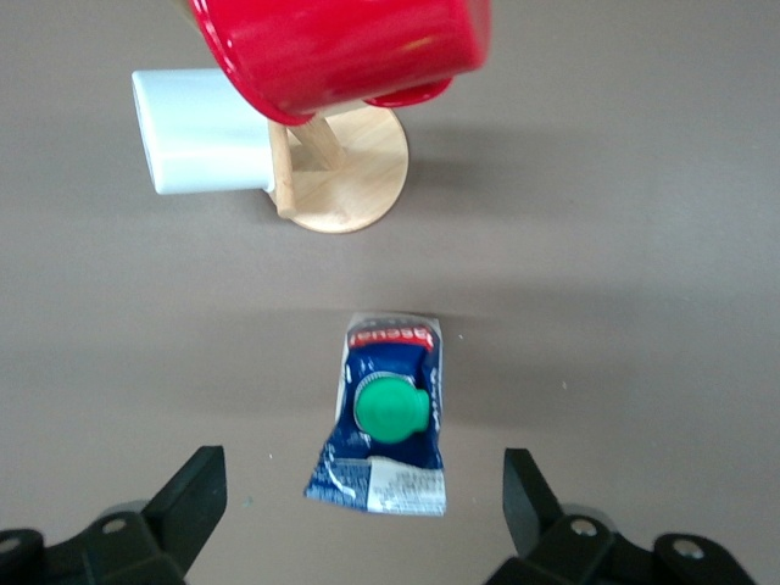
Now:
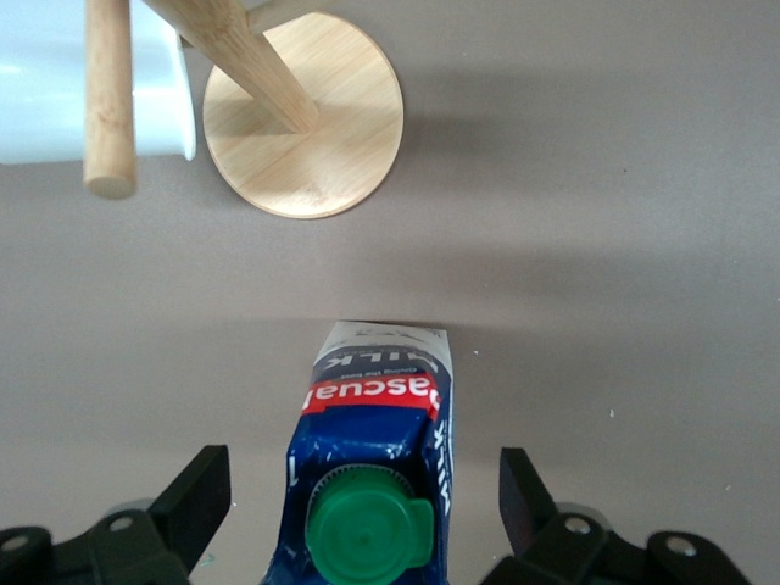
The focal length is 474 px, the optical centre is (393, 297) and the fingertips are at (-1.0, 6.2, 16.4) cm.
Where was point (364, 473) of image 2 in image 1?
[388, 377]
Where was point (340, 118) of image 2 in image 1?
[361, 160]
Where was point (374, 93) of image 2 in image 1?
[387, 142]
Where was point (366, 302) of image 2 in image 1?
[377, 297]
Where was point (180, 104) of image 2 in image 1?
[270, 159]
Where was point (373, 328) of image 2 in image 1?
[384, 314]
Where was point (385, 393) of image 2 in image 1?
[401, 337]
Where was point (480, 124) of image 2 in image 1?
[465, 166]
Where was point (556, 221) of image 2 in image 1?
[521, 238]
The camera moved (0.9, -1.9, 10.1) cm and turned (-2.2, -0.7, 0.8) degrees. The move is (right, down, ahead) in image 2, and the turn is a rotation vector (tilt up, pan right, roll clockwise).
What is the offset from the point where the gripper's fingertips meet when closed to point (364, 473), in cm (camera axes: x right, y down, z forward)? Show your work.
Match in image 1: (388, 377)
Lens distortion: small
Corrected for the turn = (388, 377) rotated by (2.2, 0.7, -0.8) degrees = (395, 358)
Parallax in y = 358 - 473 = -115 px
Pixels from centre = 358 - 297 = 61 px
Depth = (focal length * move down - pixels from centre * move ahead) / parallax = (474 * (-1.9) - 61 * 10.1) / (-115) = (-900.6 - 616.1) / (-115) = -1516.7 / (-115) = 13.2 cm
Right of the camera = (x - centre x) * depth / focal length = (364 - 393) * 13.2 / 474 = -0.8 cm
Down from the camera = (y - centre y) * depth / focal length = (473 - 297) * 13.2 / 474 = 4.9 cm
From the fingertips = (right, down, depth) - fingertips = (-0.8, 4.9, 13.2) - (-1.0, 6.2, 16.4) = (0.2, -1.3, -3.2) cm
Between the fingers? maybe
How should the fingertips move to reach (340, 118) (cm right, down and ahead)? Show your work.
Match in image 1: (361, 160)
Lens distortion: small
Corrected for the turn = (361, 160) rotated by (2.2, 0.7, -0.8) degrees = (364, 141)
Parallax in x = 364 - 340 = 24 px
Pixels from centre = 364 - 393 = -29 px
Depth = (focal length * move right - pixels from centre * move ahead) / parallax = (474 * 0.9 - (-29) * 10.1) / 24 = (426.6 - (-292.9)) / 24 = 719.5 / 24 = 30.0 cm
Right of the camera = (x - centre x) * depth / focal length = (340 - 393) * 30.0 / 474 = -3.4 cm
Down from the camera = (y - centre y) * depth / focal length = (118 - 297) * 30.0 / 474 = -11.3 cm
From the fingertips = (right, down, depth) - fingertips = (-3.4, -11.3, 30.0) - (-1.0, 6.2, 16.4) = (-2.4, -17.5, 13.6) cm
Between the fingers? no
